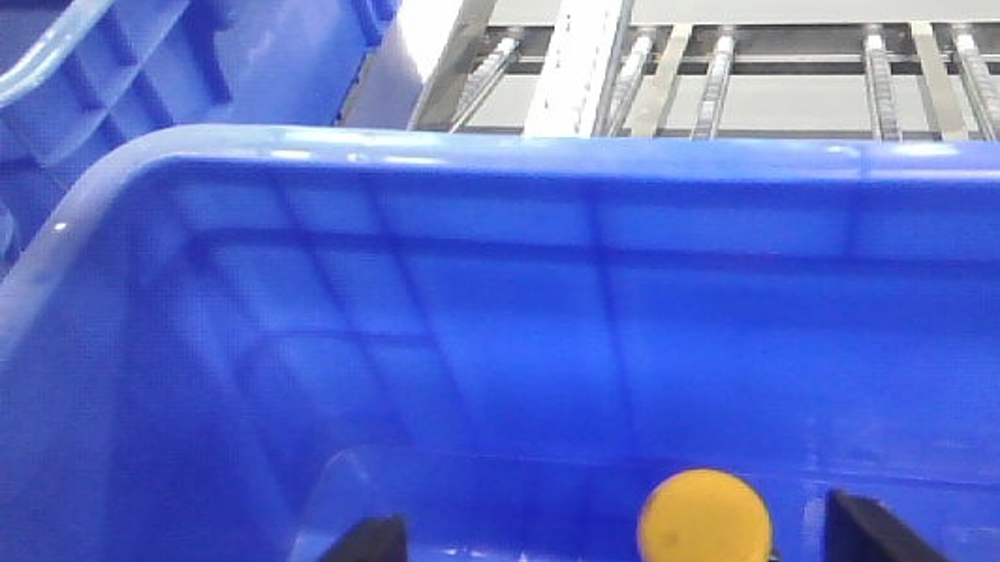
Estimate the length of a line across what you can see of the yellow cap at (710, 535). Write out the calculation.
True span ≈ 3.8 cm
Edge pixels: (638, 535), (771, 535)
Apparent span = 771 - 638 = 133 px
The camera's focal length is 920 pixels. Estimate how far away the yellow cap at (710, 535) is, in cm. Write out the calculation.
Depth = focal length × true span / apparent span = 920 × 3.8 / 133 = 26.3 cm
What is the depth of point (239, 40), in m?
0.418
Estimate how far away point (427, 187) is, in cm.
25.8
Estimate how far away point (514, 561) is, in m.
0.348
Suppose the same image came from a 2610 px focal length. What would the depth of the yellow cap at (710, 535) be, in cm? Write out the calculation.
Depth = focal length × true span / apparent span = 2610 × 3.8 / 133 = 74.6 cm
